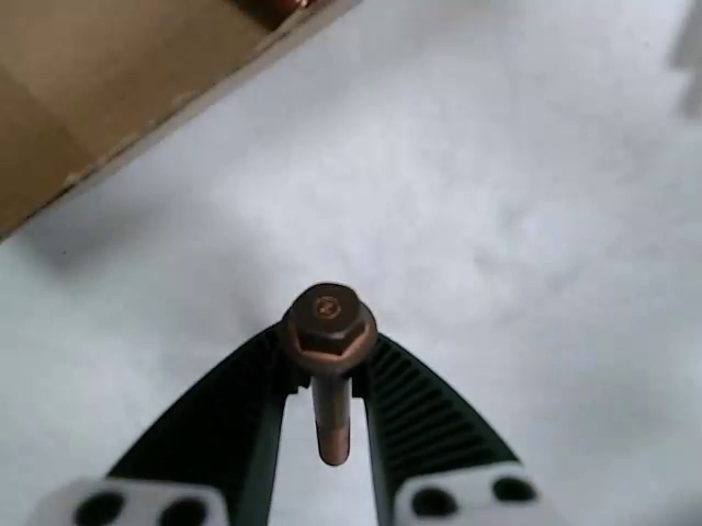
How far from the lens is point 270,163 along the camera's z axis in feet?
0.467

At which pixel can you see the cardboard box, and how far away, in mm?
(122, 78), 131 mm

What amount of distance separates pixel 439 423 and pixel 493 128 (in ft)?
0.272

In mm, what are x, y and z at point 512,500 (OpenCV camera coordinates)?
(25, 37, 77)

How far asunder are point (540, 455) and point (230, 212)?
0.146m

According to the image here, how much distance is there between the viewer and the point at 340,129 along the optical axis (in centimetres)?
13.8

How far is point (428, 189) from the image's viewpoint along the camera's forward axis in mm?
145

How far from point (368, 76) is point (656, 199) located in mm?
92

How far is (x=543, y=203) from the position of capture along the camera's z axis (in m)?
0.147

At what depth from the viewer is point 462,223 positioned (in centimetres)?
15.0

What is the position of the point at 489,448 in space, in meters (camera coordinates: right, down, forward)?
(0.025, 0.033, 0.088)

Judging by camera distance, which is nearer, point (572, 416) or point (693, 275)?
point (693, 275)

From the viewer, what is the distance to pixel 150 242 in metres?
0.153

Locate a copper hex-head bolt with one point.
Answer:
(327, 320)

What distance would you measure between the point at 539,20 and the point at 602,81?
24 millimetres

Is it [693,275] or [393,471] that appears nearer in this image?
[393,471]

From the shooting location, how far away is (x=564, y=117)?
0.136 m

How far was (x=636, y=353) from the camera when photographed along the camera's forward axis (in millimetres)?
170

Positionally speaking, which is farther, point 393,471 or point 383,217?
point 383,217
